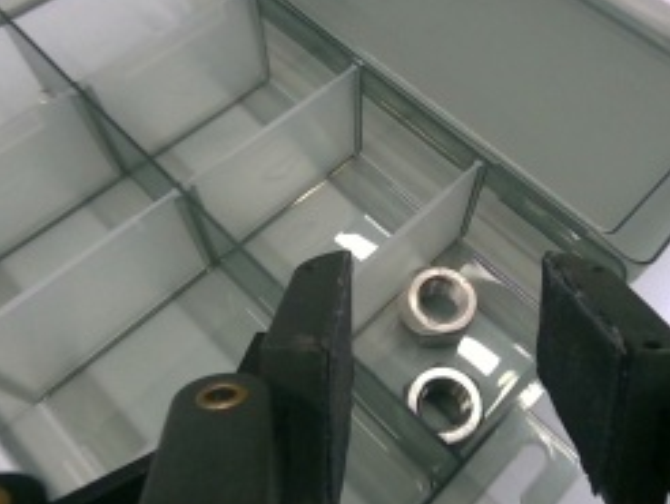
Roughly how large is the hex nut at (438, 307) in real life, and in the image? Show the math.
Actual span ≈ 2.3 cm
Edge pixels: (438, 268), (438, 344)
Span in pixels = 344 − 268 = 76 px
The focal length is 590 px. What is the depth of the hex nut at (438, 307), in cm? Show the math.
Distance from the camera = focal length × actual span ÷ span in pixels = 590 × 2.3 ÷ 76 = 17.9 cm
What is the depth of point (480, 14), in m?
0.240
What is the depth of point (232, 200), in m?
0.171
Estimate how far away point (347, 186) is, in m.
0.203
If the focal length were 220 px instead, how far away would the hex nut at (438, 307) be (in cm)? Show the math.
Distance from the camera = focal length × actual span ÷ span in pixels = 220 × 2.3 ÷ 76 = 6.7 cm
